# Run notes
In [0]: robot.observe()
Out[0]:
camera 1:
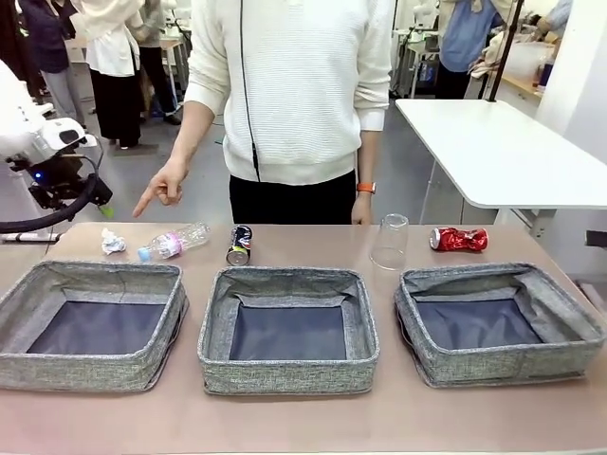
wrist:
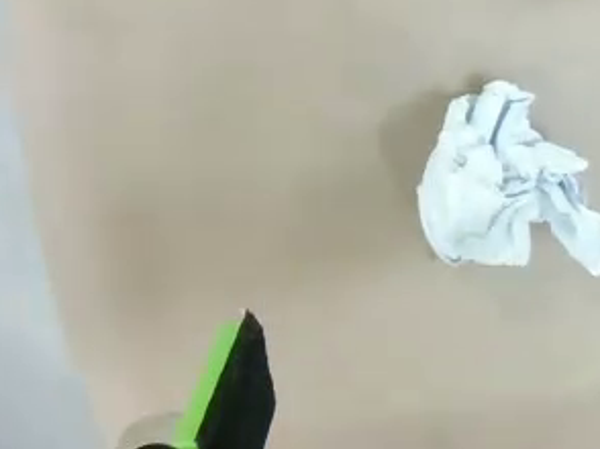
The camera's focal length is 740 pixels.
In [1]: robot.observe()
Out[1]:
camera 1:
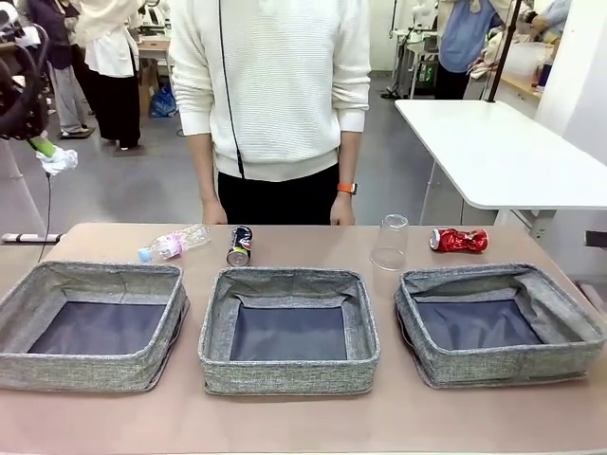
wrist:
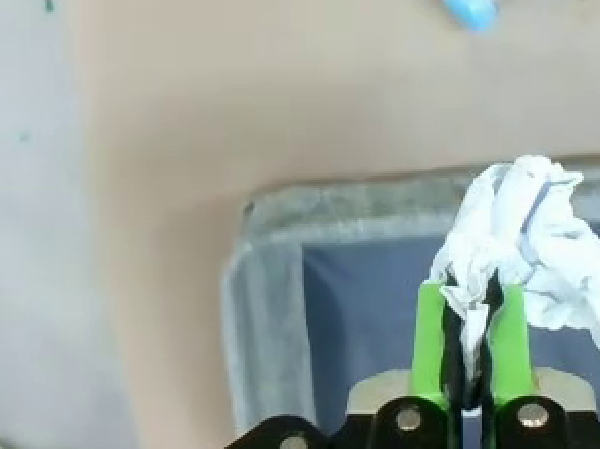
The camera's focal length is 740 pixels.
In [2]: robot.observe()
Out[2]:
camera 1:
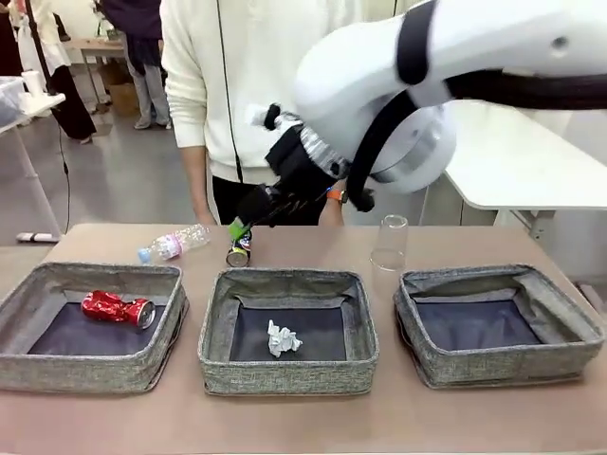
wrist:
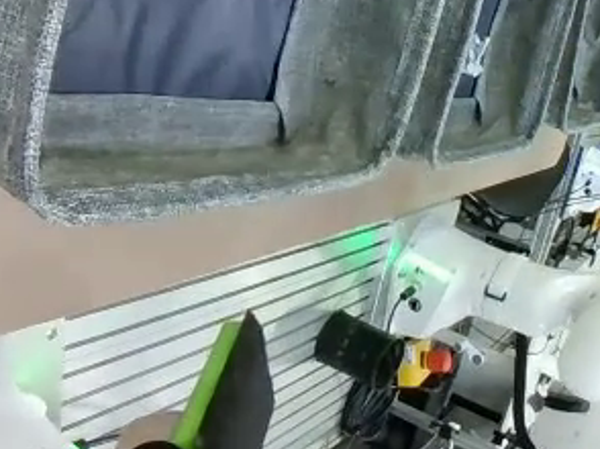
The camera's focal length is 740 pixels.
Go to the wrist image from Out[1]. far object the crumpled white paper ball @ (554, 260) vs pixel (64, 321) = pixel (64, 321)
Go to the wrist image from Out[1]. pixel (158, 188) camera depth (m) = 0.455
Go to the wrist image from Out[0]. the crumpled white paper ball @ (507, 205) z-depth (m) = 0.203
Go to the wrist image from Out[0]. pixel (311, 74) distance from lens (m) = 0.223
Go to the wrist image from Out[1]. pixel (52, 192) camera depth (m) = 1.360
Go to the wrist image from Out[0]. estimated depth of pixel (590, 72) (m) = 0.217
